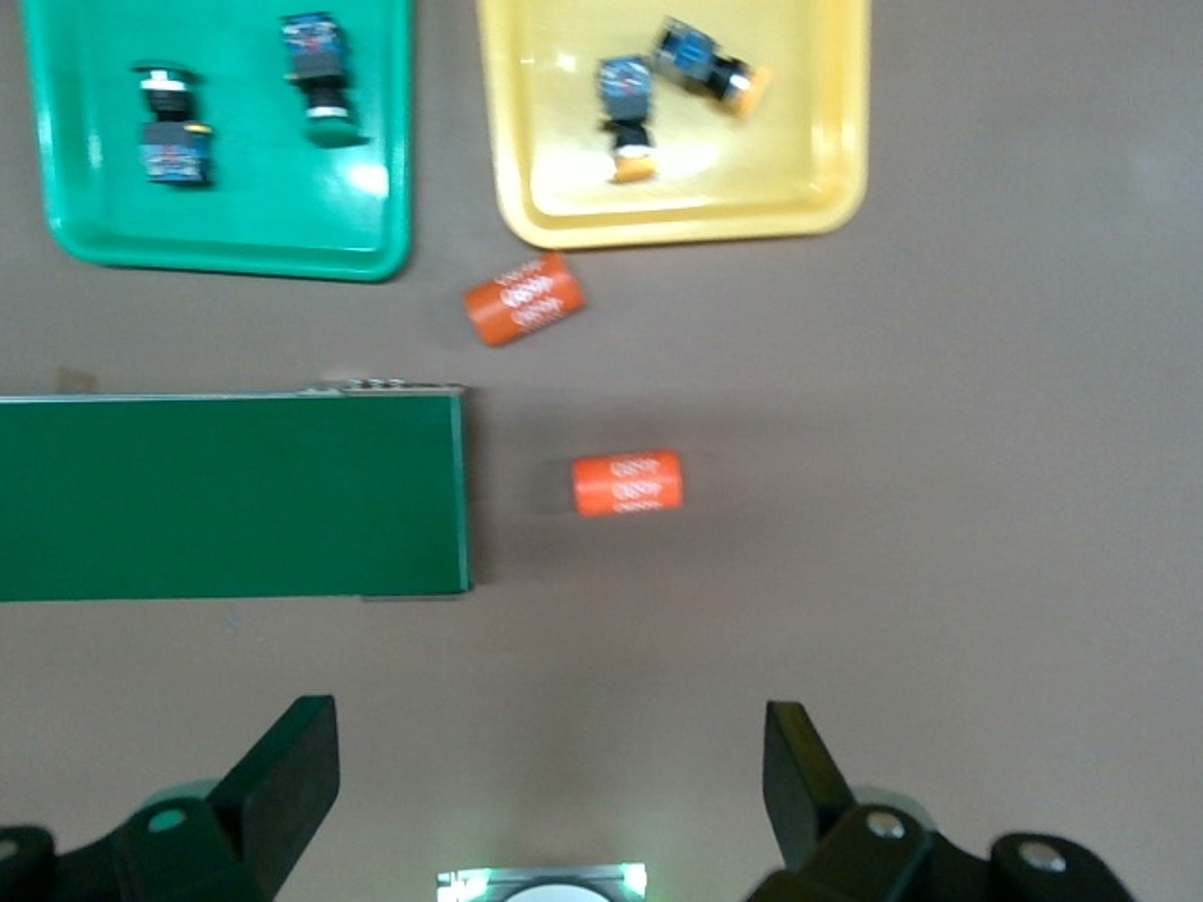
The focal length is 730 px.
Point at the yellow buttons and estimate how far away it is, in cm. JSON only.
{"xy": [626, 113], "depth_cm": 50.9}
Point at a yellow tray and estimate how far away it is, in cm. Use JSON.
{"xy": [754, 186], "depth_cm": 54.9}
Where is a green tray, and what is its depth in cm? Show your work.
Pixel: (226, 237)
Edge pixels: (38, 140), (412, 140)
Span in the image = 412 - 38 = 374 px
True span ≈ 25.7 cm
Distance from the camera = focal length · true span / span in the image = 730 · 25.7 / 374 = 50.2 cm
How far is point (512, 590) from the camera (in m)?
0.617
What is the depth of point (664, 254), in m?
0.558
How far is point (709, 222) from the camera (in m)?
0.537
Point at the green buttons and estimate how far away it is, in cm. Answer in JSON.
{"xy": [171, 128], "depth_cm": 50.5}
